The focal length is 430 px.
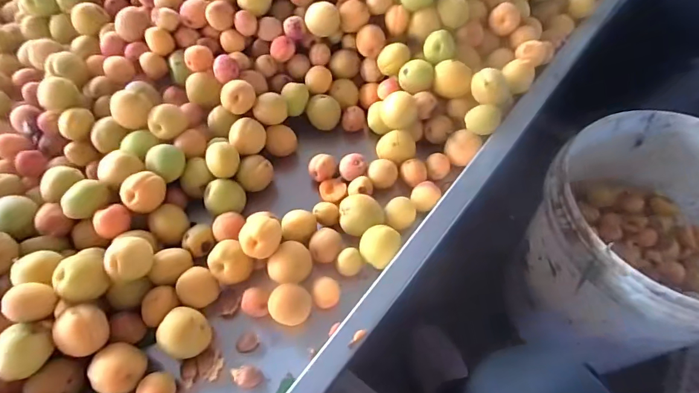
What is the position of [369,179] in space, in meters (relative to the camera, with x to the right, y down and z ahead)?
(0.025, -0.020, 0.518)

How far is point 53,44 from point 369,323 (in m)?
0.561

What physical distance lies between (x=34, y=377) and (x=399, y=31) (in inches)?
22.08

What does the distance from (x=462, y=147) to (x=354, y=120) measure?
0.147m

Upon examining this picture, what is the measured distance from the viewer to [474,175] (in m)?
0.492

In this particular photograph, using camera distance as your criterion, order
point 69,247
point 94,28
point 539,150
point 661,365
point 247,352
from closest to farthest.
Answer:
point 247,352 → point 69,247 → point 94,28 → point 661,365 → point 539,150

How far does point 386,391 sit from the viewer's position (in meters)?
0.743

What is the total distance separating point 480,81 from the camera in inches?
20.55

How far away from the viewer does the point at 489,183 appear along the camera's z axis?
0.943m

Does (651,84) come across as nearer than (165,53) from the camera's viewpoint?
No

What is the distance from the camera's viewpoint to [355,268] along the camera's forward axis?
0.458 m

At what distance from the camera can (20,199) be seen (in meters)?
0.472

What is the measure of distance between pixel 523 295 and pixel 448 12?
47.8 centimetres

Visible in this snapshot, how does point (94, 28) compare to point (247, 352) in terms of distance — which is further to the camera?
point (94, 28)

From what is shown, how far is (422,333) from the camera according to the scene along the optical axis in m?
0.741

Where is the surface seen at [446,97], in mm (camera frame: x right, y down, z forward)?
(127, -130, 558)

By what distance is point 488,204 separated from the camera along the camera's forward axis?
0.939m

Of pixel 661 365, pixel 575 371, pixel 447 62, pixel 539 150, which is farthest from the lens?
pixel 539 150

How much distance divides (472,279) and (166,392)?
2.227ft

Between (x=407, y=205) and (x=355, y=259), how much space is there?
0.303 ft

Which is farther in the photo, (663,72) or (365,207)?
(663,72)

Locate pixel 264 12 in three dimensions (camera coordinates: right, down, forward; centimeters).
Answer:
(-11.5, -25.1, 58.1)

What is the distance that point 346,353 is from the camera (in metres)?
0.377
